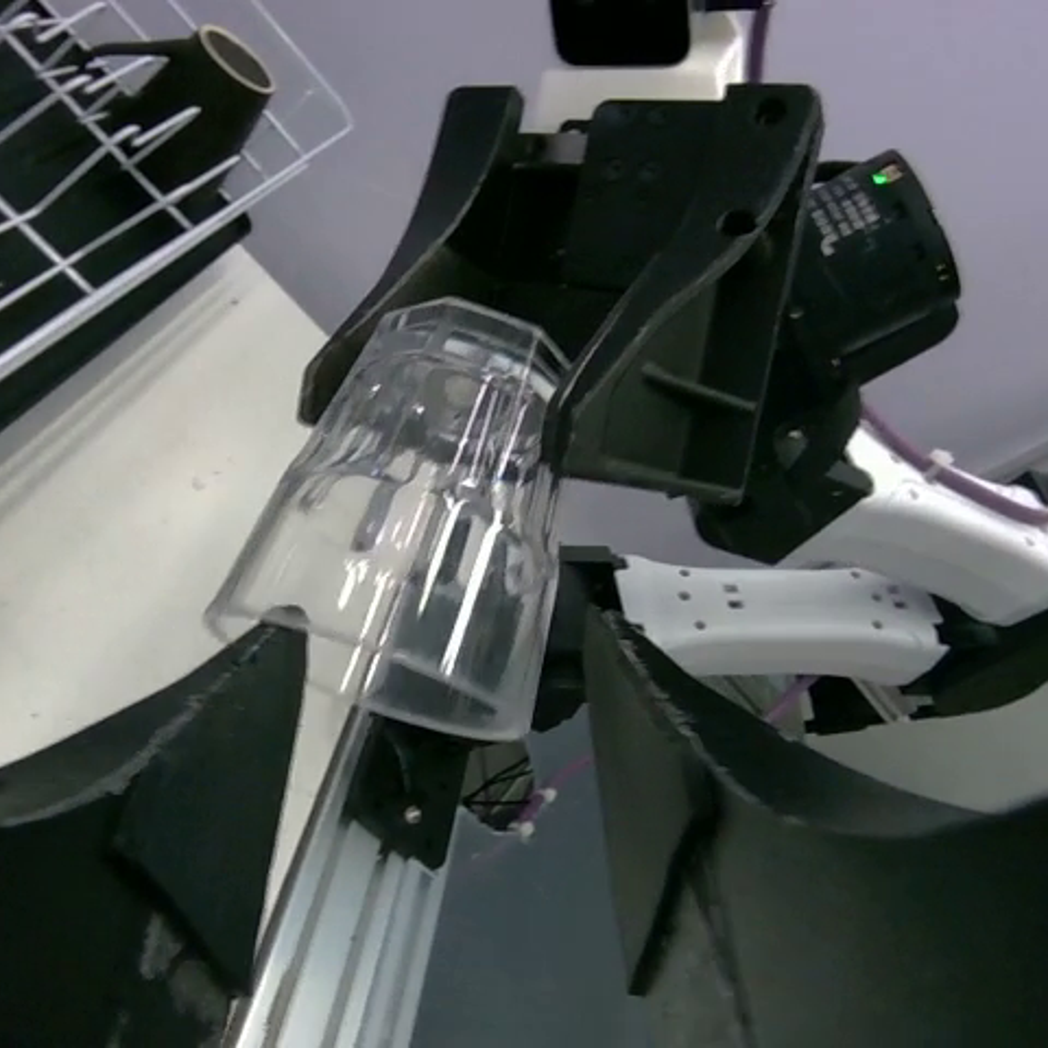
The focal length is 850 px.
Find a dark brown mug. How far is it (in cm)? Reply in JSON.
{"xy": [212, 70], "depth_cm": 46.0}
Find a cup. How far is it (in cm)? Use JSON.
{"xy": [400, 546], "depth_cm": 14.0}
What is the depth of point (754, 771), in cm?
7.8
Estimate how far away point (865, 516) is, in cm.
36.8
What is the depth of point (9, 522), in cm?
38.7
